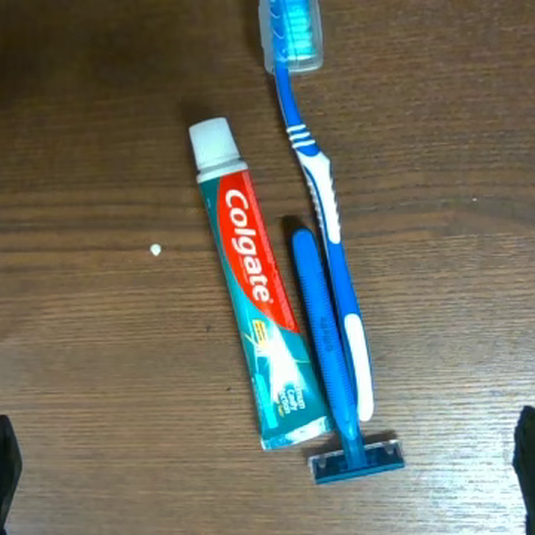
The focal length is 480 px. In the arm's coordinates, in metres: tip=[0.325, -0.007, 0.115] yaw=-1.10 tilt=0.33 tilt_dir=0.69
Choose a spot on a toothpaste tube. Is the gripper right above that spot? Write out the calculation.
Toothpaste tube: pixel (253, 297)
Spot straight below the gripper: (268, 322)
Error right in the image ≈ -0.007 m
Error up in the image ≈ 0.010 m
Image right, in the arm's axes = (cos(yaw), sin(yaw)) = (cos(-1.10), sin(-1.10)) = (0.454, -0.891)
Image up, in the arm's axes = (-sin(yaw), cos(yaw)) = (0.891, 0.454)
Move = error right · image right + error up · image up = -0.007 · (0.454, -0.891) + 0.010 · (0.891, 0.454) = (0.006, 0.011) m
Goal = tip + move = (0.325, -0.007) + (0.006, 0.011) = (0.331, 0.004) m
Length of the move = √(0.006² + 0.011²) = 0.013 m
Lined up (within 0.02 m)? 0.013 < 0.02, so yes
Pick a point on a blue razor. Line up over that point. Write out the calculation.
Blue razor: pixel (327, 370)
Spot straight below the gripper: (268, 322)
Error right in the image ≈ 0.025 m
Error up in the image ≈ -0.022 m
Image right, in the arm's axes = (cos(yaw), sin(yaw)) = (cos(-1.10), sin(-1.10)) = (0.454, -0.891)
Image up, in the arm's axes = (-sin(yaw), cos(yaw)) = (0.891, 0.454)
Move = error right · image right + error up · image up = 0.025 · (0.454, -0.891) + (-0.022) · (0.891, 0.454) = (-0.008, -0.032) m
Goal = tip + move = (0.325, -0.007) + (-0.008, -0.032) = (0.317, -0.039) m
Length of the move = √((-0.008)² + (-0.032)²) = 0.033 m
Lined up already (within 0.02 m)? 0.033 ≥ 0.02, so no
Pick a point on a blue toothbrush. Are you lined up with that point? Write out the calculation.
Blue toothbrush: pixel (314, 164)
Spot straight below the gripper: (268, 322)
Error right in the image ≈ 0.018 m
Error up in the image ≈ 0.066 m
Image right, in the arm's axes = (cos(yaw), sin(yaw)) = (cos(-1.10), sin(-1.10)) = (0.454, -0.891)
Image up, in the arm's axes = (-sin(yaw), cos(yaw)) = (0.891, 0.454)
Move = error right · image right + error up · image up = 0.018 · (0.454, -0.891) + 0.066 · (0.891, 0.454) = (0.067, 0.014) m
Goal = tip + move = (0.325, -0.007) + (0.067, 0.014) = (0.392, 0.007) m
Length of the move = √(0.067² + 0.014²) = 0.068 m
Lined up (within 0.02 m)? 0.068 ≥ 0.02, so no
